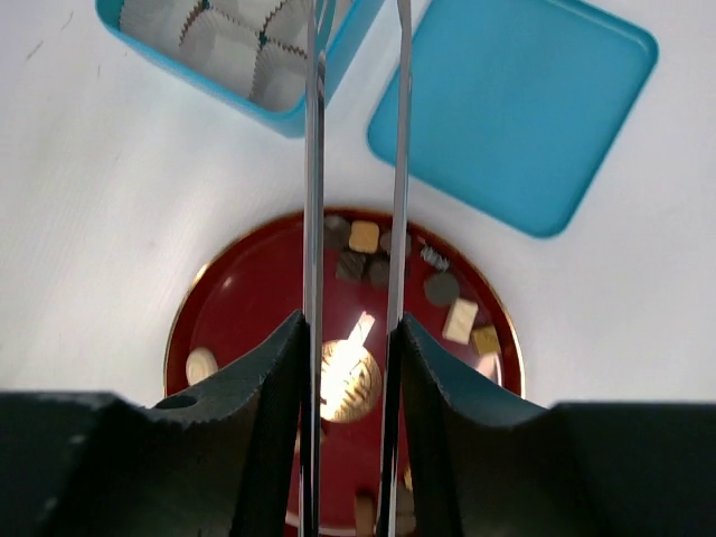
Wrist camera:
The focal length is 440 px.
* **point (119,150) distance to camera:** 40 cm
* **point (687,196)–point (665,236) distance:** 4 cm
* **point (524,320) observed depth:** 37 cm
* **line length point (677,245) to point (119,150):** 49 cm
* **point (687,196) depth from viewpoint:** 36 cm
